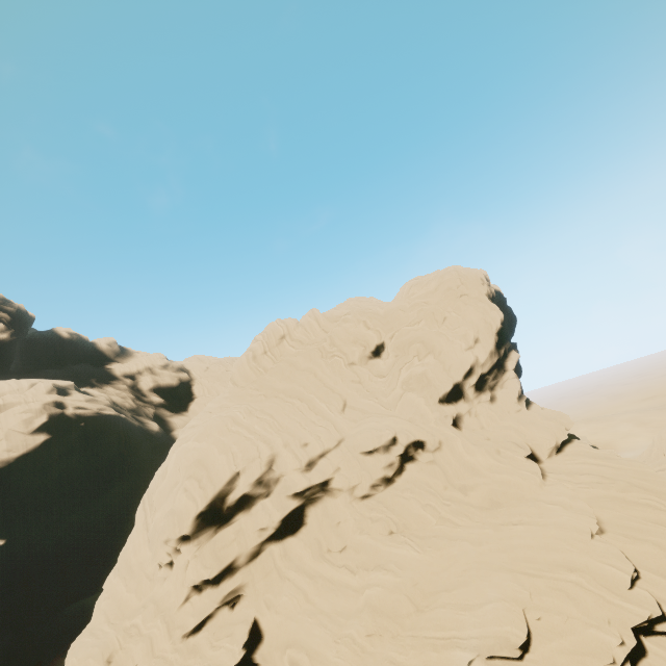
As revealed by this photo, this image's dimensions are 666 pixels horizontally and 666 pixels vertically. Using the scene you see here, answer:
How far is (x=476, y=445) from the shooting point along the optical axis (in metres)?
28.0

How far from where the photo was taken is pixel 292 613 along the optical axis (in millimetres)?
24156

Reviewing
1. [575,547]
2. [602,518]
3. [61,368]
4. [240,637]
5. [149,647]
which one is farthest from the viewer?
[61,368]

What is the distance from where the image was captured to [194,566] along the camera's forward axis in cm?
2686

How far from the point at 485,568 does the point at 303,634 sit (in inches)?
513

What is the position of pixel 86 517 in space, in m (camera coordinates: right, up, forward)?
(-40.69, -30.54, 55.06)

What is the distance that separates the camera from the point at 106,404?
67000mm

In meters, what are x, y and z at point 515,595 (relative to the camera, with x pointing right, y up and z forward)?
(10.45, -15.03, 19.05)

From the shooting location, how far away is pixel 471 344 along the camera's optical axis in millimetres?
32000

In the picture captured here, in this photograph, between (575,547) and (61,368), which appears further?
(61,368)

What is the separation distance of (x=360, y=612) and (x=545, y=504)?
14761mm

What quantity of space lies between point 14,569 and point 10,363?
43.4 metres

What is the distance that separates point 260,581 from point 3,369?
2933 inches

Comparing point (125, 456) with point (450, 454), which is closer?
point (450, 454)

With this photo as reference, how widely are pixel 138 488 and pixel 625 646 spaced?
235 ft

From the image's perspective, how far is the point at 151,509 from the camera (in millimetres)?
33438

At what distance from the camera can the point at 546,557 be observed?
20281 millimetres

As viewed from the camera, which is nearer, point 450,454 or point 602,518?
point 602,518

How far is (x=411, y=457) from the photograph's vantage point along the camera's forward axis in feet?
96.2

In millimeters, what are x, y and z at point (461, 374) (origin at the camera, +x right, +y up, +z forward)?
(11940, -3819, 30938)

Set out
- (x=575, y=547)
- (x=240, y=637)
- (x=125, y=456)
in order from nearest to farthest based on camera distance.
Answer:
1. (x=575, y=547)
2. (x=240, y=637)
3. (x=125, y=456)

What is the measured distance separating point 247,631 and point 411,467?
17.0 m

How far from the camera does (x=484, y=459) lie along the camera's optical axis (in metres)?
27.2
